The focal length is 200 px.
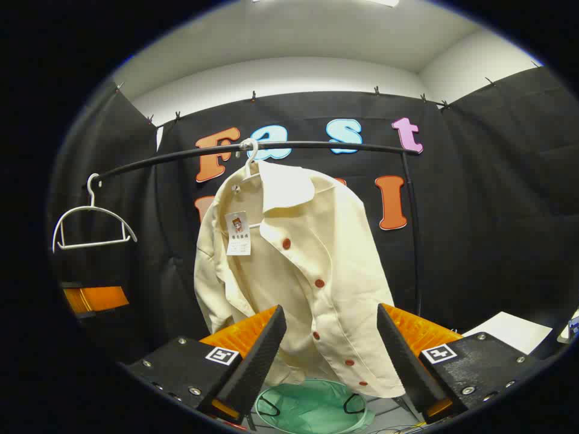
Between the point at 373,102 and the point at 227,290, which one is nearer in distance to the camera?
the point at 227,290

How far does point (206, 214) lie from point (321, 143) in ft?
1.08

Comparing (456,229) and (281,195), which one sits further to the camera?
(456,229)

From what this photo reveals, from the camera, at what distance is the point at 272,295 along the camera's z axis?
1.255 feet

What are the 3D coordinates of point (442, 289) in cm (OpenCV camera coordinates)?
(89.9, 51.1, 80.3)

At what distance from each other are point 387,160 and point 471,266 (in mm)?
939

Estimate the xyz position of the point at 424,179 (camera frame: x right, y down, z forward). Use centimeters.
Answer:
(71.8, -24.4, 83.2)

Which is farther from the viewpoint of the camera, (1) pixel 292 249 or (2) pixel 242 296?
(2) pixel 242 296

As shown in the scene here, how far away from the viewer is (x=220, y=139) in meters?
1.00

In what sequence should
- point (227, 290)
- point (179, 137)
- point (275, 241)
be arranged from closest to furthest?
point (275, 241)
point (227, 290)
point (179, 137)

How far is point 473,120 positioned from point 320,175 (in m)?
1.25

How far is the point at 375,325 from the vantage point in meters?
0.20

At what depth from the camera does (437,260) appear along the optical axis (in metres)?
0.81

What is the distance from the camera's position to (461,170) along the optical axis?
0.77 m

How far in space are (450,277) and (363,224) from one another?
42.63 inches

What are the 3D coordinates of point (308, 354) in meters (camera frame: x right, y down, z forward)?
(0.021, 0.337, 0.315)

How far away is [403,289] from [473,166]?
3.144 ft

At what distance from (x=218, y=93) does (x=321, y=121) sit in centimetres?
86.6

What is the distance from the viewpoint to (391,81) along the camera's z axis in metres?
0.93

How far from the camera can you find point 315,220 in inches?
11.48

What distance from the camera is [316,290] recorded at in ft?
0.97

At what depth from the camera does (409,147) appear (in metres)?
0.85

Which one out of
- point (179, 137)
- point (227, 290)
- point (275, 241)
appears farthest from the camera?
point (179, 137)
